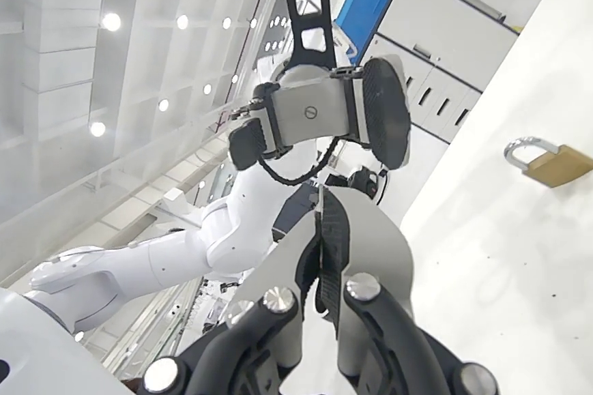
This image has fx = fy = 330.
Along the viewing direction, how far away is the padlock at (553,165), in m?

0.271 meters

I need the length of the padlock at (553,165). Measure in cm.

6.3 centimeters

